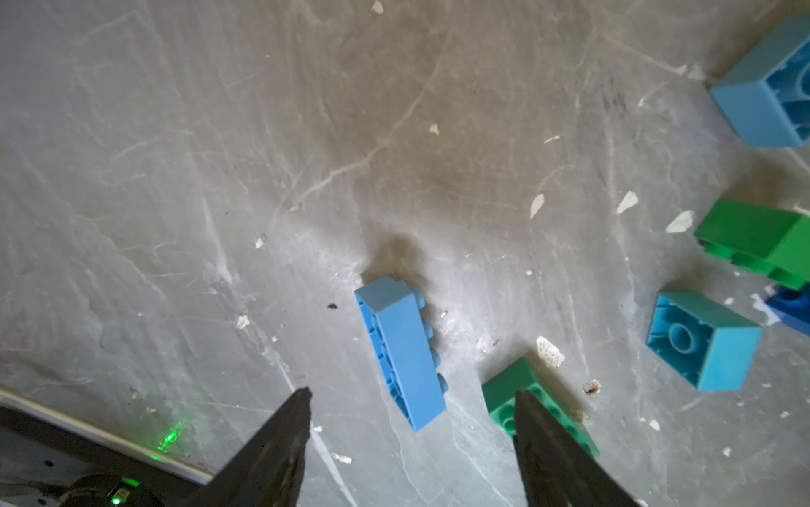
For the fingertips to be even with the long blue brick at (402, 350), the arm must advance 3 centimeters.
